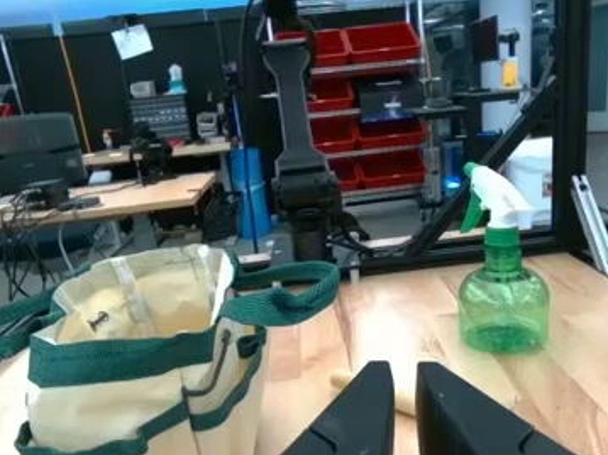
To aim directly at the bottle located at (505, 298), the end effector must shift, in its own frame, down.
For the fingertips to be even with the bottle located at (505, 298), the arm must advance 37.0 cm.
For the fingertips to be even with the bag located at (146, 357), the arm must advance 13.4 cm.
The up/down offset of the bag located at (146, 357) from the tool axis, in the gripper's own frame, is 6.0 cm down.
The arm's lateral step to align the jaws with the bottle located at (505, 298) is 12.3 cm right.
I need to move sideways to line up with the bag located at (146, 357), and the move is 10.9 cm left.
